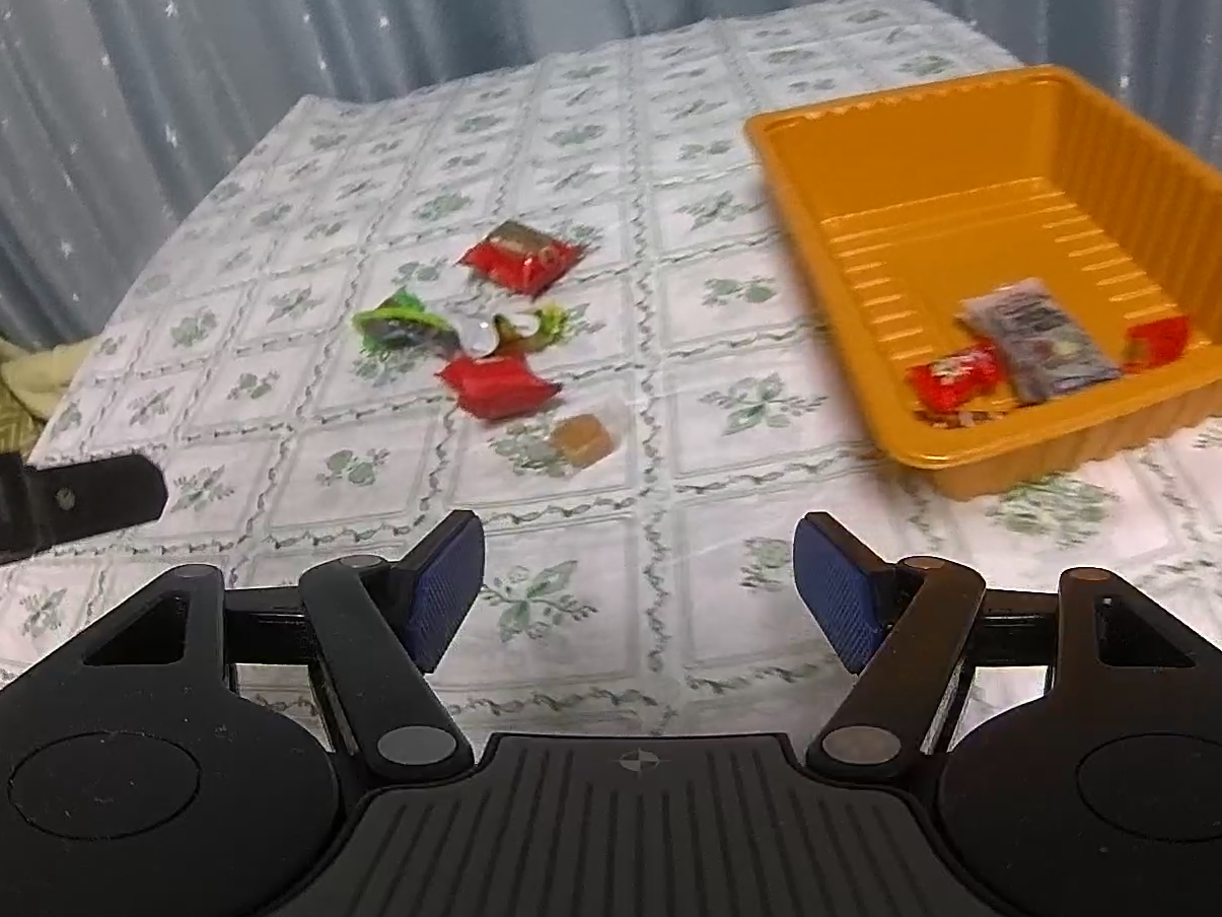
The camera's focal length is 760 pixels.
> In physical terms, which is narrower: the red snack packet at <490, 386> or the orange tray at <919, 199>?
The red snack packet.
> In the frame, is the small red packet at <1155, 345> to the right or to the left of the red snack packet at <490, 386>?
Right.
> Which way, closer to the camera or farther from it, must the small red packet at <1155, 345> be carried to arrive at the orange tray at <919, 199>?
Farther.
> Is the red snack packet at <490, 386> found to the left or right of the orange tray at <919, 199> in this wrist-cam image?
Left.
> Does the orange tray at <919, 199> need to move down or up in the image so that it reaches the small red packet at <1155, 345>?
Down.
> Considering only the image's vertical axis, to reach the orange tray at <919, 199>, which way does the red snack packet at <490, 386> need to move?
Up.
